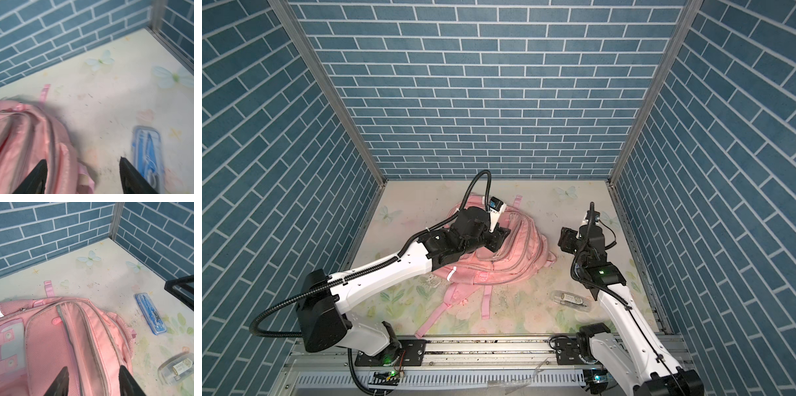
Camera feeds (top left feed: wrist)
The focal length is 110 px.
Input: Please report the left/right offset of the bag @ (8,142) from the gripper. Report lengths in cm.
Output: Left: 15.4 cm.
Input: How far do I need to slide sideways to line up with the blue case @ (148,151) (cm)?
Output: Right: 14.7 cm.
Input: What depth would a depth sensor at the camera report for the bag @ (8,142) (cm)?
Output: Approximately 23.1 cm.
